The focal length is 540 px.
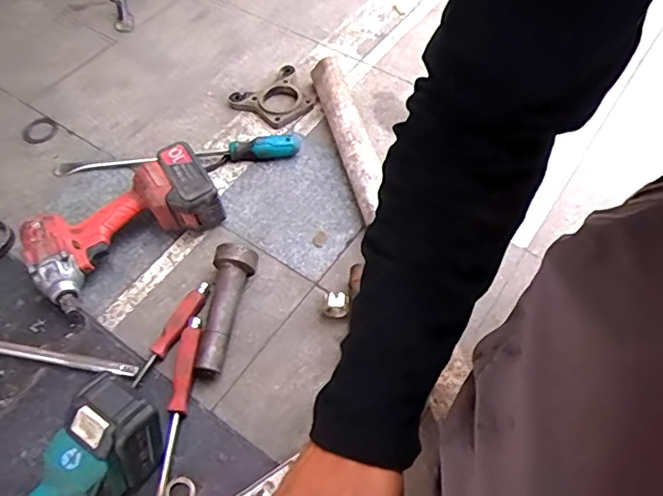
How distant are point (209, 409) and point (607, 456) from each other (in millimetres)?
464

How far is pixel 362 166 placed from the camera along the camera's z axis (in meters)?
0.75

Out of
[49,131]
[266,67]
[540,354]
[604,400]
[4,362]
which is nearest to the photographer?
[604,400]

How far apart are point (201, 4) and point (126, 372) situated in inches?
29.70

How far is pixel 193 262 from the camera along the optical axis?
717mm

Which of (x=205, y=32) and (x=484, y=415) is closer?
(x=484, y=415)

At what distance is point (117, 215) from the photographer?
27.86 inches

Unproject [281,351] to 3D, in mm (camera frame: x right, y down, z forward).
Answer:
(-61, 126, 652)

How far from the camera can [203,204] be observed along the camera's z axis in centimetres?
69.4

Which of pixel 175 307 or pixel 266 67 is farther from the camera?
pixel 266 67

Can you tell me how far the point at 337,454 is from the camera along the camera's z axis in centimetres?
33.6

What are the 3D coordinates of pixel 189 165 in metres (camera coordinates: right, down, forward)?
(-0.188, -0.109, 0.710)

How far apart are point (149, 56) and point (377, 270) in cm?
76.5

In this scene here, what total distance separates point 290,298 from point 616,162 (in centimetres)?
49.8

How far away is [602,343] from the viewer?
269 mm

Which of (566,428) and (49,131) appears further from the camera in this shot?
(49,131)

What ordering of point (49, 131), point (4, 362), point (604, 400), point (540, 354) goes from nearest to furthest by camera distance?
point (604, 400) < point (540, 354) < point (4, 362) < point (49, 131)

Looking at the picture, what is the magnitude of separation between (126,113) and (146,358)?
1.442 feet

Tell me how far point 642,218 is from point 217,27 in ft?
2.92

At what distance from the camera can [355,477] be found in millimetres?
323

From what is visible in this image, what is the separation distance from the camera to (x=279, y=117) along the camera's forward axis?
853 mm

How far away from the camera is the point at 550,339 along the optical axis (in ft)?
0.94

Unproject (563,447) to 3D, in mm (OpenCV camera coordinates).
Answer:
(111, 95, 256)
